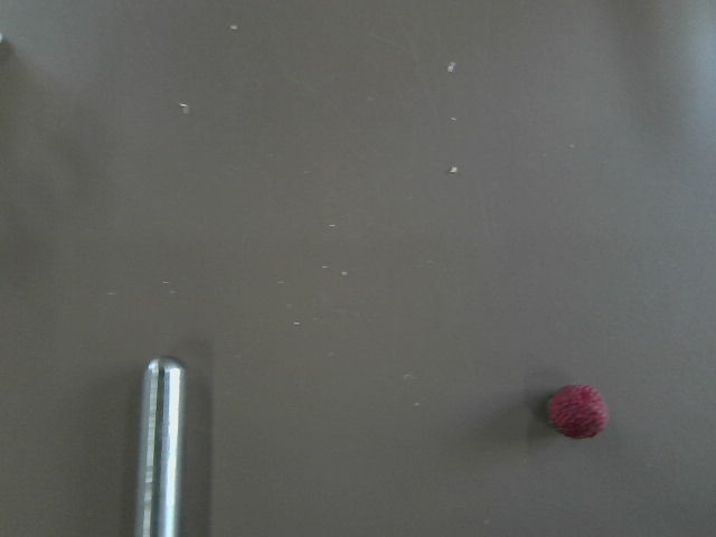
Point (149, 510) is 19 mm above the tabletop.
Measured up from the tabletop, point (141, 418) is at 0 mm.
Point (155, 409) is 17 mm above the tabletop.
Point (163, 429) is 19 mm above the tabletop.
